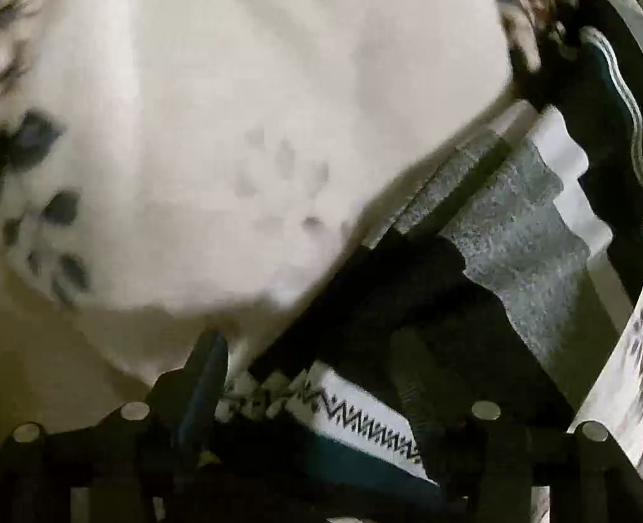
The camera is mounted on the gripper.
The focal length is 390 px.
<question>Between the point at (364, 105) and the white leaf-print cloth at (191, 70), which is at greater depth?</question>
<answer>The point at (364, 105) is more distant.</answer>
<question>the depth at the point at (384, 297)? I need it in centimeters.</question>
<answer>Its depth is about 15.3 cm.</answer>
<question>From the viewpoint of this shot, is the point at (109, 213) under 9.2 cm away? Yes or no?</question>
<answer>No</answer>
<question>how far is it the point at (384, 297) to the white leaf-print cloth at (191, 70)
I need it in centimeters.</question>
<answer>I get 11.5 cm.</answer>
